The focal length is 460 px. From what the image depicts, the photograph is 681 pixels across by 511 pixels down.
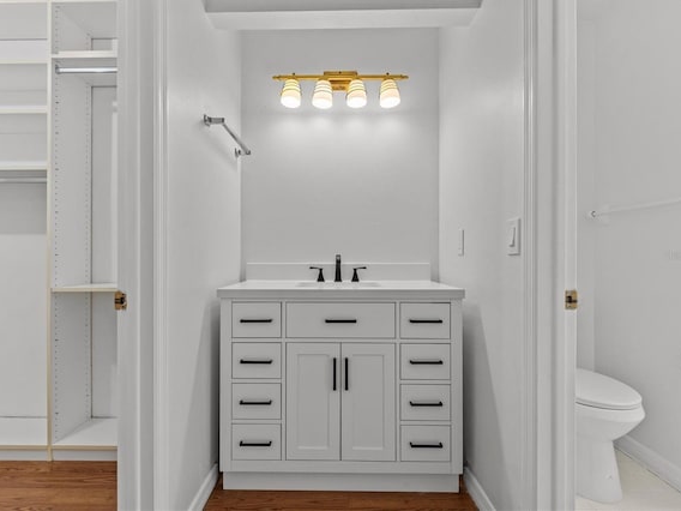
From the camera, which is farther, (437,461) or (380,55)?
(380,55)

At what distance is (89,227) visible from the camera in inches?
94.2

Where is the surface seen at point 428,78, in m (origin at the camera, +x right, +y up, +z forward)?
(0.51, 1.02, 2.67)

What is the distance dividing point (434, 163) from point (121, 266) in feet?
6.13

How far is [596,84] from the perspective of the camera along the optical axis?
264 cm

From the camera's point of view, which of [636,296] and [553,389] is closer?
[553,389]

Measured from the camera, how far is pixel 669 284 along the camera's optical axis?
2.15 metres

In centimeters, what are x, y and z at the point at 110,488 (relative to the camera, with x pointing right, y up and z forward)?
(-100, -101, 196)

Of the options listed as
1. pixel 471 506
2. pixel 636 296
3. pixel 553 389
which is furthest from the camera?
pixel 636 296

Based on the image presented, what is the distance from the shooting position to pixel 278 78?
251 cm

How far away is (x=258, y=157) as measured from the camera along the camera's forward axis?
265cm

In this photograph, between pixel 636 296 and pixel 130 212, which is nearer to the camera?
pixel 130 212

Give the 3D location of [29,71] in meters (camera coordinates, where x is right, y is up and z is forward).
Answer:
(-1.53, 0.91, 2.20)

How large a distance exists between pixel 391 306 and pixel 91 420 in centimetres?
175

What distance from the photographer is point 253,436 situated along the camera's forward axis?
1938 mm

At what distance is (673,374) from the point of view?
6.98 feet

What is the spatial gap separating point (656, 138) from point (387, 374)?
5.56ft

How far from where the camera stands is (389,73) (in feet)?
8.77

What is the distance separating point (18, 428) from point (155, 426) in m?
1.44

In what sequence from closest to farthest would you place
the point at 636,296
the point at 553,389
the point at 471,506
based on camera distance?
the point at 553,389
the point at 471,506
the point at 636,296

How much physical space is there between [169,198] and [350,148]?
1401 mm

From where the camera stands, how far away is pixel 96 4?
2090 mm

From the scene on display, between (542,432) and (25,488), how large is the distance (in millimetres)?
2081
